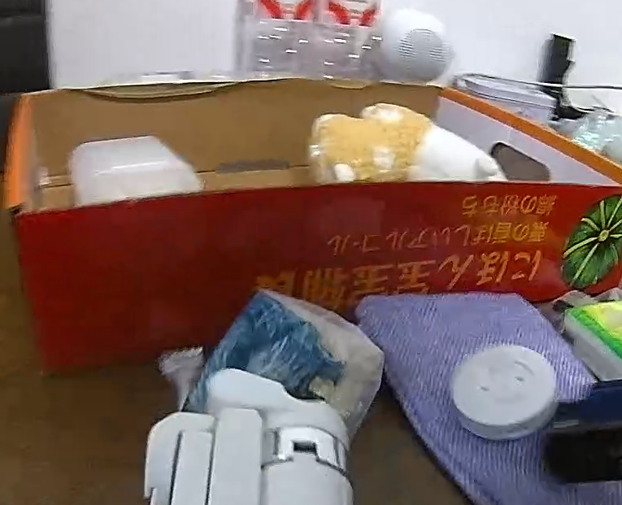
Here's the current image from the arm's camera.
foreground pick, the spot at [169, 376] vs the spot at [574, 256]:
spot at [169, 376]
the spot at [598, 118]/the spot at [438, 456] farther from lens:
spot at [598, 118]
lens-to-spot at [442, 234] distance (cm):
26
the spot at [468, 150] distance from viewpoint (cm):
40
